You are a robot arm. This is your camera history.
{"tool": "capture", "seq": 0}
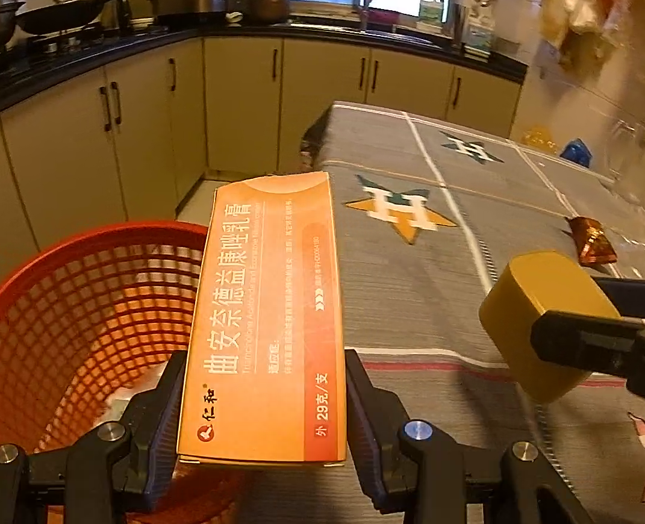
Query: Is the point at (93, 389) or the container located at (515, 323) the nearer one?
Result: the container located at (515, 323)
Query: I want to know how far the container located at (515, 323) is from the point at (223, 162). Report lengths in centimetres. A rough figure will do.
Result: 174 cm
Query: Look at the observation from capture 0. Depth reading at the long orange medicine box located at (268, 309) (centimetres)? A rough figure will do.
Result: 11 cm
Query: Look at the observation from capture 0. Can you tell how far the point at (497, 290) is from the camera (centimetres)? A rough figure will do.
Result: 15 cm
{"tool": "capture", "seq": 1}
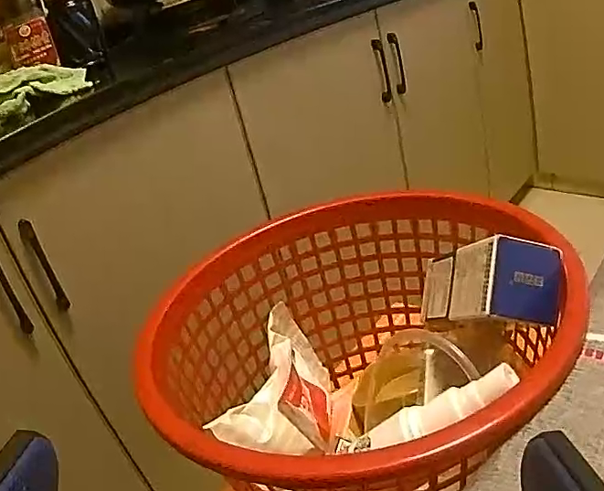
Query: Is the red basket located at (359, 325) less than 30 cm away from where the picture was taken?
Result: no
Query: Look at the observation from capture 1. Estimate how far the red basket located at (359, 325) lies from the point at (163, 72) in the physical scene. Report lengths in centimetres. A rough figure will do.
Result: 50 cm
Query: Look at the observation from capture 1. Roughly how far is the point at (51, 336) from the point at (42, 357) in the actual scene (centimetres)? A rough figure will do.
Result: 3 cm
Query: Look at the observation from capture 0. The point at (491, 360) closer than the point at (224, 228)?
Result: no
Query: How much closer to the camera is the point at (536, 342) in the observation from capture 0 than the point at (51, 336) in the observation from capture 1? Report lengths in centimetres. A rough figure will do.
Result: 53 cm
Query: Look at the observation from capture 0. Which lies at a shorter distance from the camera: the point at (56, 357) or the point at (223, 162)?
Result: the point at (56, 357)
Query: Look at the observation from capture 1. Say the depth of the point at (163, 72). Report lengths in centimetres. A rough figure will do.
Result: 70 cm
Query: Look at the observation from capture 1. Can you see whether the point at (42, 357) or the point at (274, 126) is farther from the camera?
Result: the point at (274, 126)
